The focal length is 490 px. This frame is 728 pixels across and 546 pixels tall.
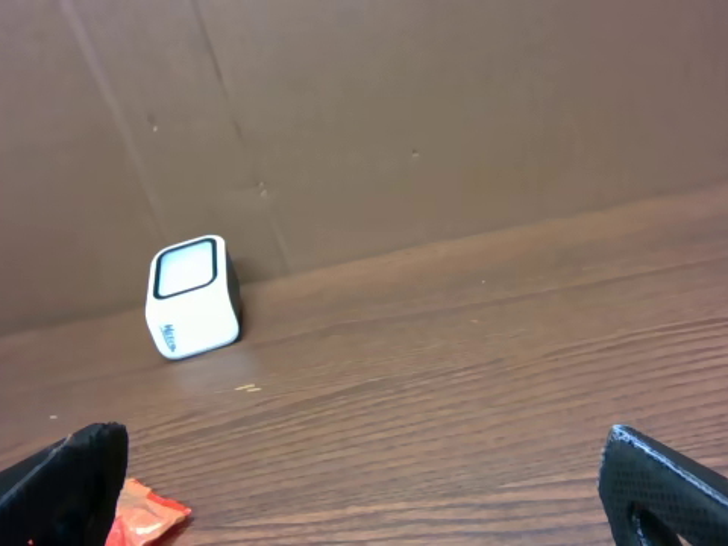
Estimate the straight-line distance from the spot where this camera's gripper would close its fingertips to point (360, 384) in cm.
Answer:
32.6

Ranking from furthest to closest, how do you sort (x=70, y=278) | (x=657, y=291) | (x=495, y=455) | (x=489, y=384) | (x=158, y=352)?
1. (x=70, y=278)
2. (x=158, y=352)
3. (x=657, y=291)
4. (x=489, y=384)
5. (x=495, y=455)

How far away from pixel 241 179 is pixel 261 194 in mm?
30

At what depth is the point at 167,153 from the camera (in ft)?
1.98

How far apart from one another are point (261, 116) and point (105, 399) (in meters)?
0.35

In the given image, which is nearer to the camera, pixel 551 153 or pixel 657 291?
pixel 657 291

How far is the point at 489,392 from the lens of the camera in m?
0.37

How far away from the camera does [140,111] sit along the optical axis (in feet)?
1.91

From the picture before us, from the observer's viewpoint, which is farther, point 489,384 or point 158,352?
point 158,352

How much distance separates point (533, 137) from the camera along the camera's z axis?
57.5 centimetres

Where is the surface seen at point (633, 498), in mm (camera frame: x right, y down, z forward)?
(46, 38, 84)

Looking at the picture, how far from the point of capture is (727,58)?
0.53 m

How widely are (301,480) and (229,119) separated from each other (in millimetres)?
423

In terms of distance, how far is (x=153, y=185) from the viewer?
0.62m

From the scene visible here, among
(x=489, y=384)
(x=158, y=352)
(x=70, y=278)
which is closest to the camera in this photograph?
(x=489, y=384)

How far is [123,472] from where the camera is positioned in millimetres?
96

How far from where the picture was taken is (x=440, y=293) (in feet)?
1.70

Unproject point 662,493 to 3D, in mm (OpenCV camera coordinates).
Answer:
(46, 34, 76)

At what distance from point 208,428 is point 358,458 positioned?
146 millimetres

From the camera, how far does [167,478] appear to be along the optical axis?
371 mm

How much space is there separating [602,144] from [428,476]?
0.45 m

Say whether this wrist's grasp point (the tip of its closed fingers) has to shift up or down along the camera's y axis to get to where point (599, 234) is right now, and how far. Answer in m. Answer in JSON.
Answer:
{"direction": "up", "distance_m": 0.077}

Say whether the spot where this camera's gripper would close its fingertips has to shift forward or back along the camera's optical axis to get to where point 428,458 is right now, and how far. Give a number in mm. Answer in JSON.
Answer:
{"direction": "forward", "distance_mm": 233}

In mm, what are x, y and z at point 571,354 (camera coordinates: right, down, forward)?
(161, 63, 384)

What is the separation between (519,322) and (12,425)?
511 mm

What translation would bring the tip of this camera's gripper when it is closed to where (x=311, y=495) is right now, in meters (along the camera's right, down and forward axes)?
(-0.034, 0.112, 0.230)

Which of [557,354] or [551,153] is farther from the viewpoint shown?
[551,153]
